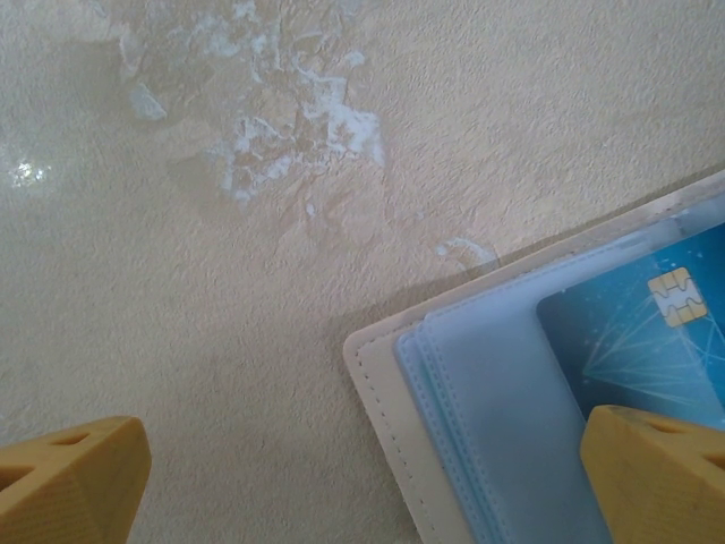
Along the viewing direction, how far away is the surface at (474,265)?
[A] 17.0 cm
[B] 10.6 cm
[B] 10.6 cm
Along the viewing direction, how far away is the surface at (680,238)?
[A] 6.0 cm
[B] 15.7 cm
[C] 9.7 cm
[C] 9.7 cm
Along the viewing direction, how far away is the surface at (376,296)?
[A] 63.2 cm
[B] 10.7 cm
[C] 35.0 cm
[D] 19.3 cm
[B] 10.7 cm
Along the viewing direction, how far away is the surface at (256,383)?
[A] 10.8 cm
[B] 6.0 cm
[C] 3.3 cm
[A] 10.8 cm
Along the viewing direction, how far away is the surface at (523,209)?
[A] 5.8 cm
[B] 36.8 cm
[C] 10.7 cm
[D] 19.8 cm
[C] 10.7 cm
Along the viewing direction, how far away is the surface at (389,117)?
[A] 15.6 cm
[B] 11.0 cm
[B] 11.0 cm
